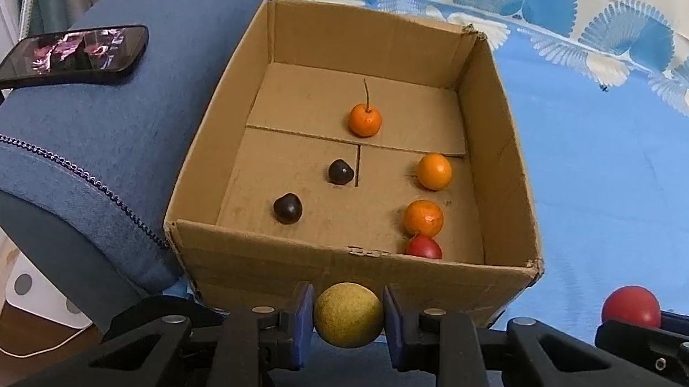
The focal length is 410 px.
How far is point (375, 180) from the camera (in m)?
0.44
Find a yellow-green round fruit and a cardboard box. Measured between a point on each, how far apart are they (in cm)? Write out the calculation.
Yellow-green round fruit: at (348, 313), depth ≈ 12.9 cm
Cardboard box: at (272, 132), depth ≈ 46.5 cm
Difference across the image ≈ 14.3 cm
Depth difference = 46.5 - 12.9 = 33.6 cm
Straight-line distance = √(difference across the image² + depth difference²) = √(14.3² + 33.6²) = 36.5 cm
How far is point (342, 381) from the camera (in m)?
0.33
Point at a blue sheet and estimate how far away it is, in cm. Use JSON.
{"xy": [657, 199], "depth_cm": 51.2}
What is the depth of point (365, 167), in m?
0.45
